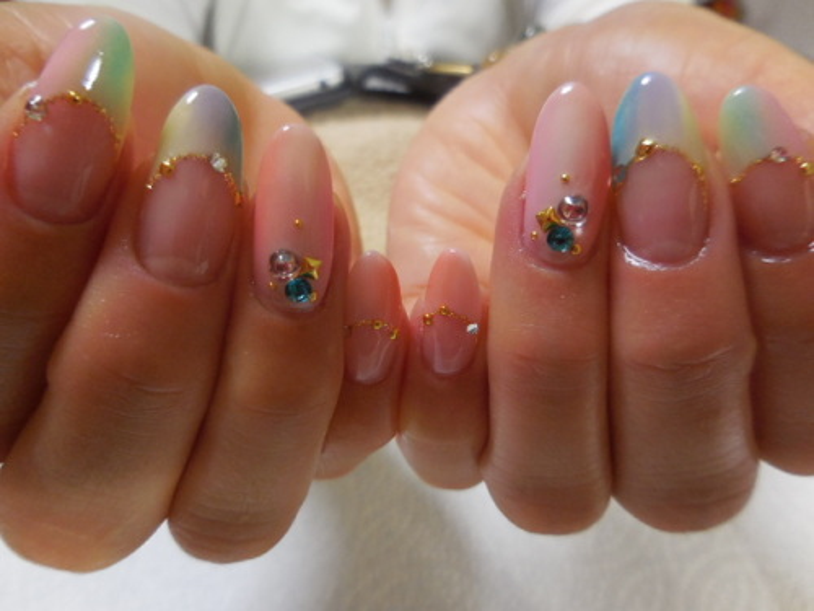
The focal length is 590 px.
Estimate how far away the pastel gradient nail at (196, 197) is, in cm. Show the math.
Opposite edges: (213, 85), (175, 283)
True size ≈ 2.7 cm
Apparent size = √((213 - 175)² + (283 - 85)²) = 202 px
Depth = focal length × true size / apparent size = 590 × 2.7 / 202 = 7.9 cm
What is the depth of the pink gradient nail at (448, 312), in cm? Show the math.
Opposite edges: (469, 260), (430, 369)
True size ≈ 1.8 cm
Apparent size = √((469 - 430)² + (369 - 260)²) = 116 px
Depth = focal length × true size / apparent size = 590 × 1.8 / 116 = 9.2 cm
